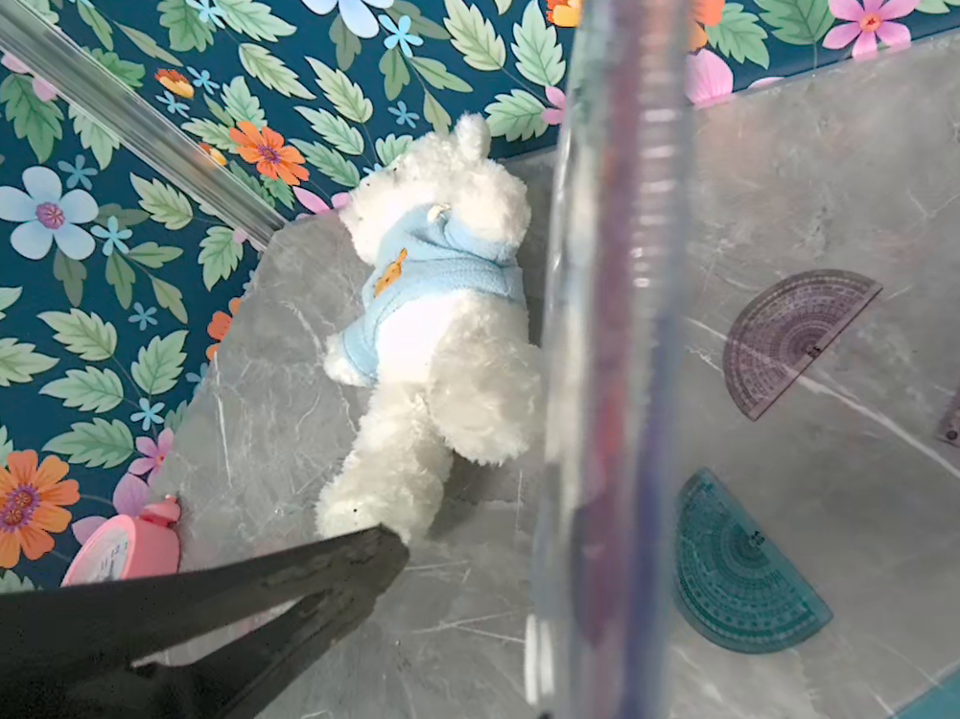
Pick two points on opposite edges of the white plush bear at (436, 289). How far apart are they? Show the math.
Actual size: about 27.0 cm
Edge pixels: (426, 528), (444, 133)
Apparent size = sqrt((444 - 426)^2 + (528 - 133)^2) = 395 px
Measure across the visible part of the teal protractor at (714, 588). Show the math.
Actual size: about 5.6 cm
Edge pixels: (684, 615), (769, 541)
Apparent size = sqrt((769 - 684)^2 + (615 - 541)^2) = 113 px
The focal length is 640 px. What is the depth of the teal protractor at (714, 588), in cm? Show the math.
Distance = focal length * actual size / apparent size = 640 * 5.6 / 113 = 31.7 cm
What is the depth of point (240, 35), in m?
0.590
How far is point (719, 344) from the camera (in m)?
0.397
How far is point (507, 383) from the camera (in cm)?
31.9
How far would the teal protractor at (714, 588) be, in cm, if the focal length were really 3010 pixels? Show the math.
Distance = focal length * actual size / apparent size = 3010 * 5.6 / 113 = 149.2 cm
